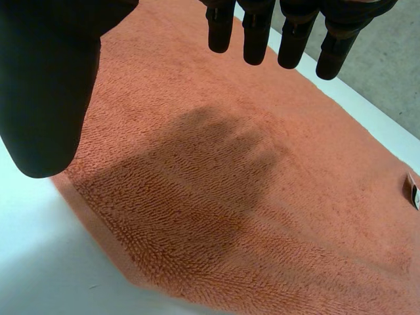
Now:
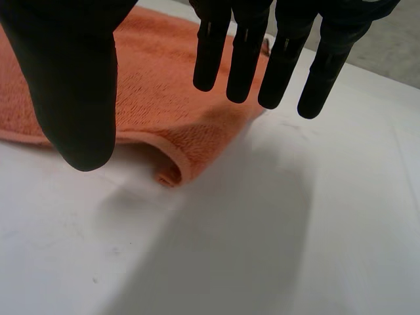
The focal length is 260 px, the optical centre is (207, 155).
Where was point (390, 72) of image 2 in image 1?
out of view
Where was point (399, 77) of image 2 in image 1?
out of view
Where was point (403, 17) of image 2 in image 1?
out of view
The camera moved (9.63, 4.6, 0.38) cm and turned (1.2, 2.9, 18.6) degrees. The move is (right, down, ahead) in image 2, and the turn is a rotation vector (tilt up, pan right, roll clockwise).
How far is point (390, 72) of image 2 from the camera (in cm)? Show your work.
Same point in image 1: out of view, so can't triangulate
Depth by eye ≈ 50.3 cm
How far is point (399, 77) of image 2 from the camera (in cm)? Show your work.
Same point in image 1: out of view, so can't triangulate
Depth by eye ≈ 50.0 cm
